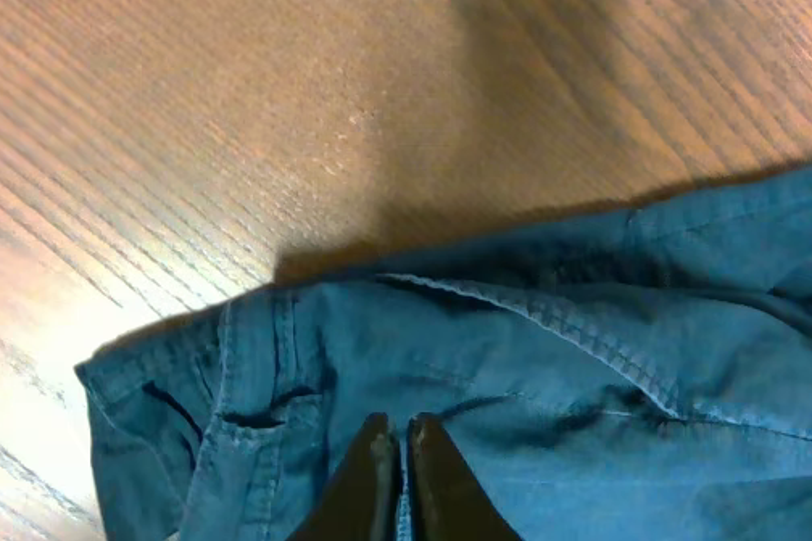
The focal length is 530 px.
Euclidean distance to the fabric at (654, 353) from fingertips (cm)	14
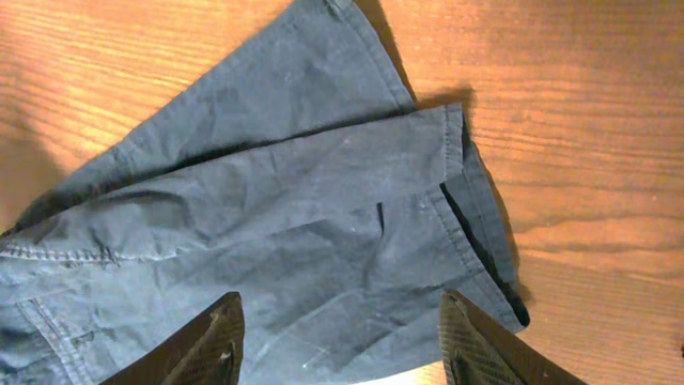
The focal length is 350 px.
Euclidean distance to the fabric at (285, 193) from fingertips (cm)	20
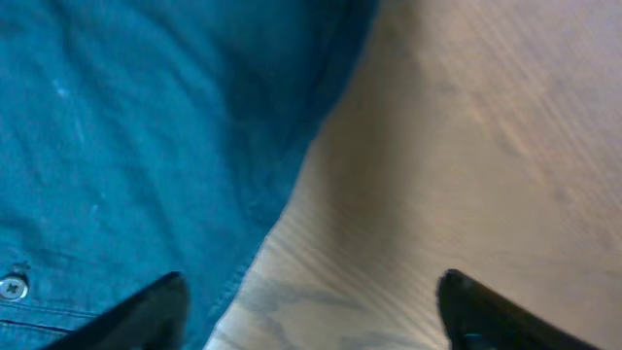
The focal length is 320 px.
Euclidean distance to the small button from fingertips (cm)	21
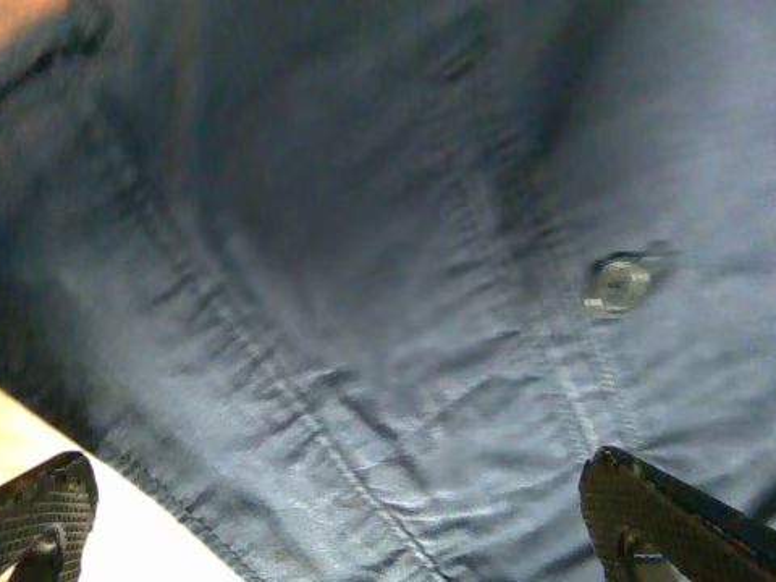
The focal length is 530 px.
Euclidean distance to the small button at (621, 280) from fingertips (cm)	10
